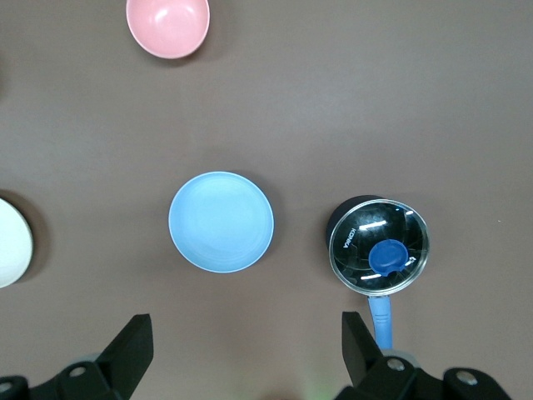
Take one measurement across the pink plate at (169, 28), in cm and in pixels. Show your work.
Real span: about 12.6 cm
Opposite edges: (130, 29), (207, 29)
Apparent span = 207 - 130 = 77 px
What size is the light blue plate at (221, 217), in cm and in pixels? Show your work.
Real span: about 19.6 cm
Opposite edges: (169, 222), (273, 222)
Apparent span = 273 - 169 = 104 px
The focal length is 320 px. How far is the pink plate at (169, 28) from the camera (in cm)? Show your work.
Distance = focal length * real span / apparent span = 320 * 12.6 / 77 = 52.4 cm
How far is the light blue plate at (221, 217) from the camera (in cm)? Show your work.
Distance = focal length * real span / apparent span = 320 * 19.6 / 104 = 60.3 cm
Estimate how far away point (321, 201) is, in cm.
61.5
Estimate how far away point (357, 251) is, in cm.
52.7
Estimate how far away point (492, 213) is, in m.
0.608
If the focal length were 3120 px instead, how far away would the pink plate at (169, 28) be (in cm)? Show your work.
Distance = focal length * real span / apparent span = 3120 * 12.6 / 77 = 510.5 cm
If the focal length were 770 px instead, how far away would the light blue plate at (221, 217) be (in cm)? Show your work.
Distance = focal length * real span / apparent span = 770 * 19.6 / 104 = 145.1 cm
